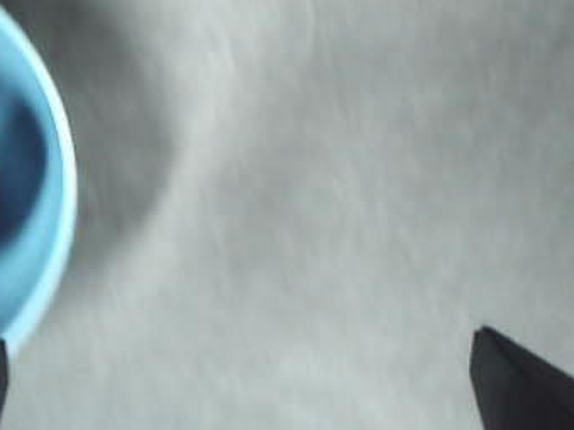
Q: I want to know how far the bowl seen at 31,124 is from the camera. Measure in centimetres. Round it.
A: Somewhere near 22 cm.
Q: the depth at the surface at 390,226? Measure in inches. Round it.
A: About 10 in from the camera.
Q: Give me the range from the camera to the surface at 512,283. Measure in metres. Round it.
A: About 0.26 m from the camera.
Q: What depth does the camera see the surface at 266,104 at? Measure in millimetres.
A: Close to 254 mm.
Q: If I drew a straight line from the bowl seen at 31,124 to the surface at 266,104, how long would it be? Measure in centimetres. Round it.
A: About 8 cm.
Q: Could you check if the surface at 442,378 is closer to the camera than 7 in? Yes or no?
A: no
